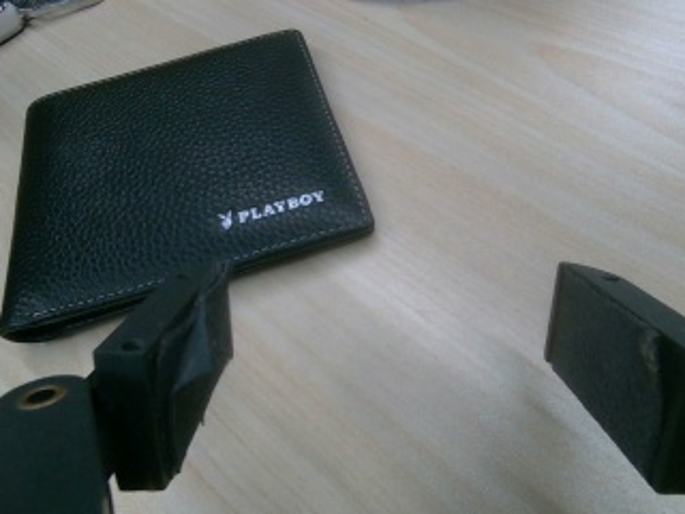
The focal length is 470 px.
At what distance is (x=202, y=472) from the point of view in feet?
0.396

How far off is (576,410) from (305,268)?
84 millimetres

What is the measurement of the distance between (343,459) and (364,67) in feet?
0.475

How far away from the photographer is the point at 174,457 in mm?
70

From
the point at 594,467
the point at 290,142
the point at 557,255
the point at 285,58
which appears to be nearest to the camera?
the point at 594,467

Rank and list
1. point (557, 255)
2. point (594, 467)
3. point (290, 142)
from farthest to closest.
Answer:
point (290, 142) > point (557, 255) > point (594, 467)

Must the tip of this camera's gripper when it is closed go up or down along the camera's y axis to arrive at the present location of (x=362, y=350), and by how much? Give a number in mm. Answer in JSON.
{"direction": "down", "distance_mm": 20}

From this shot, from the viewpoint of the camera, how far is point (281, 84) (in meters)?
0.170

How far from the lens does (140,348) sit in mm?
65

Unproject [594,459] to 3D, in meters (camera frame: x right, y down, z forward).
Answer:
(0.060, 0.048, 0.109)

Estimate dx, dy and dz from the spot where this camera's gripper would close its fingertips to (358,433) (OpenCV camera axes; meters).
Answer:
(-0.006, 0.039, 0.008)

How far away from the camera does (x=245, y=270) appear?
14.3 centimetres

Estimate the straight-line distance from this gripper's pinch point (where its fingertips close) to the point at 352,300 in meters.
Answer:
0.028

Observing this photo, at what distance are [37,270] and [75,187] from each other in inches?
1.25

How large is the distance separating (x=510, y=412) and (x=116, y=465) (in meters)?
0.091

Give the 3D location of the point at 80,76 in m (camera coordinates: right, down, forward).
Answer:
(-0.121, -0.084, 0.214)

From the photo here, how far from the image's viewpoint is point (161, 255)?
0.465 feet

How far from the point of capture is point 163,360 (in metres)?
0.067

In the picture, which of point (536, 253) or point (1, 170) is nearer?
point (536, 253)

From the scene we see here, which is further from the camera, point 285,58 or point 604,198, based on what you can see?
point 285,58

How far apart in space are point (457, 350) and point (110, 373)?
90 mm

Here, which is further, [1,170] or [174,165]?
[1,170]

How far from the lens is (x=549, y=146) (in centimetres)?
15.4

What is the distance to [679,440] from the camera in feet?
0.214

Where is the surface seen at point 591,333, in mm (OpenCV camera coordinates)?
(45, 14, 83)

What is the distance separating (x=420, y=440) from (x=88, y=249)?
115mm

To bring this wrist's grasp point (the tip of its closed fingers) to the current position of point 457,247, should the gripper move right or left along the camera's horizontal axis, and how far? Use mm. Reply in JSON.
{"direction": "right", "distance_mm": 25}
